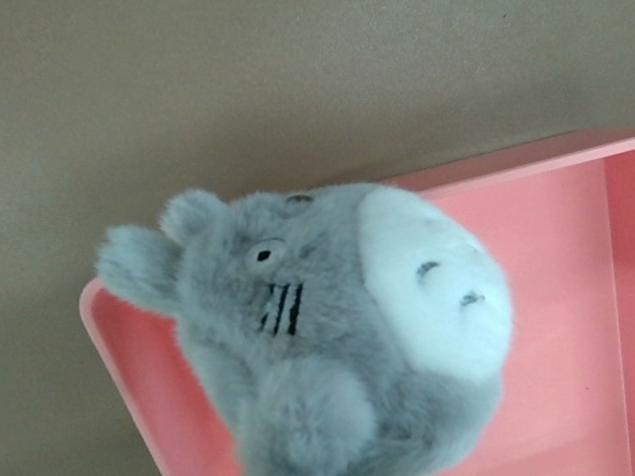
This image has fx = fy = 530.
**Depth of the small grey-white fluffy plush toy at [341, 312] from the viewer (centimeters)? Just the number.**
12.1

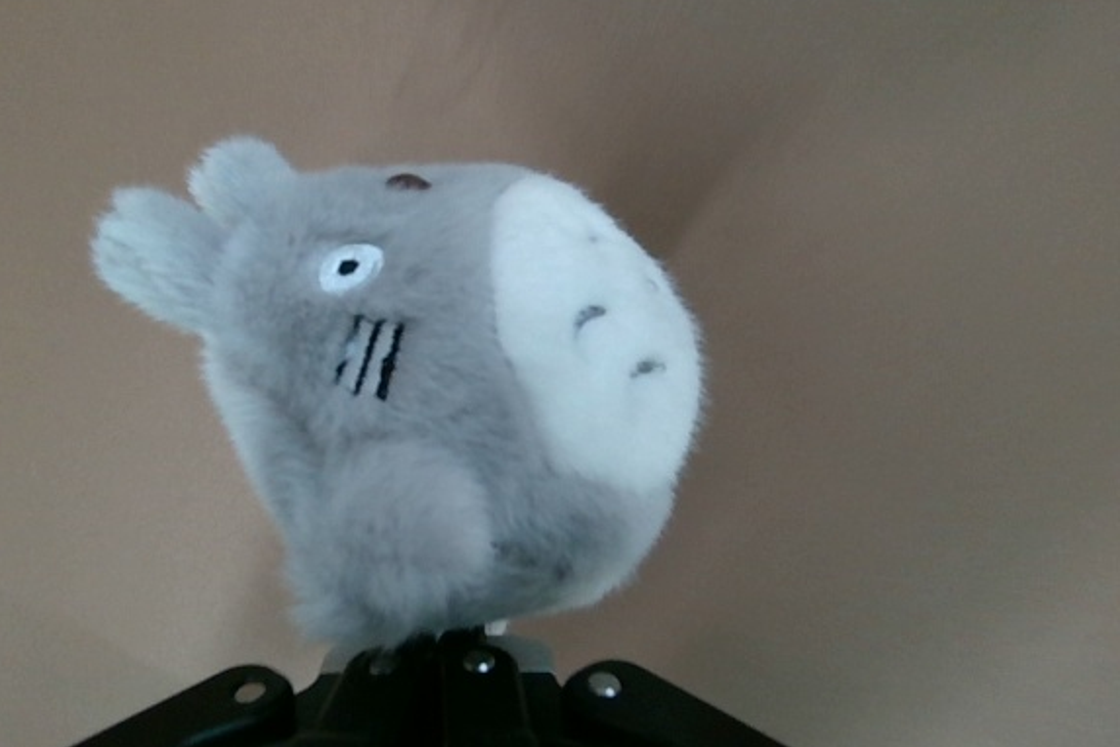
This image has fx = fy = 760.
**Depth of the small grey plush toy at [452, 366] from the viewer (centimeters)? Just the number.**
11.9

